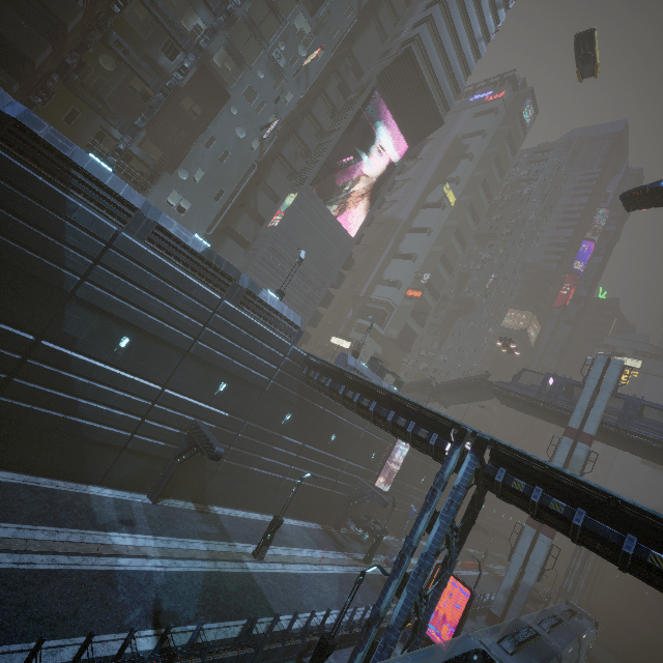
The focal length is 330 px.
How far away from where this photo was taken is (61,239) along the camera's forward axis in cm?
1443

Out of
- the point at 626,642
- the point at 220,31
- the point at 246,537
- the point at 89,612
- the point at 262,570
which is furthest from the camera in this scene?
the point at 626,642

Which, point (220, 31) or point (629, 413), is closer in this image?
point (220, 31)

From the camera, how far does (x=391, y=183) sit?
40844mm

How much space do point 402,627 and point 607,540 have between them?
8.50 metres

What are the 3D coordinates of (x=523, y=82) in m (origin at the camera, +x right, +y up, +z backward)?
(40.69, 52.75, -70.19)

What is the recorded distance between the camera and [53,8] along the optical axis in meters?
19.2

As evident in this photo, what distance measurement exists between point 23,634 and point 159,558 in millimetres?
5985

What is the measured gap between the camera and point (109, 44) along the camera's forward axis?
861 inches

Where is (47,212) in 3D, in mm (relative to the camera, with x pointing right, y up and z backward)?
(-11936, 4979, -13914)

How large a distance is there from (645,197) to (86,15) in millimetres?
39334

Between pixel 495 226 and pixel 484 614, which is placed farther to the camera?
pixel 495 226

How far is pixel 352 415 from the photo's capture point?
29078 mm

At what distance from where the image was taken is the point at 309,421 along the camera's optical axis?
1033 inches

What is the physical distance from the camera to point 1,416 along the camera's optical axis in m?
14.5

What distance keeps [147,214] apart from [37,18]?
571 inches

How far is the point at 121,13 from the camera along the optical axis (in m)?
22.4

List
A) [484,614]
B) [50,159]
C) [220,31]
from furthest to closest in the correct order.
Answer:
[484,614], [220,31], [50,159]

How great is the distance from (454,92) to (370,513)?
1957 inches

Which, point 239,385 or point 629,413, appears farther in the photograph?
point 629,413

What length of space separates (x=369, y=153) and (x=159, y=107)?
1358 inches

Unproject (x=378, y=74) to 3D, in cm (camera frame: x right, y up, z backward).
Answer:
(510, 2783, -3584)

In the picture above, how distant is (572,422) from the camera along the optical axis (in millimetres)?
32125
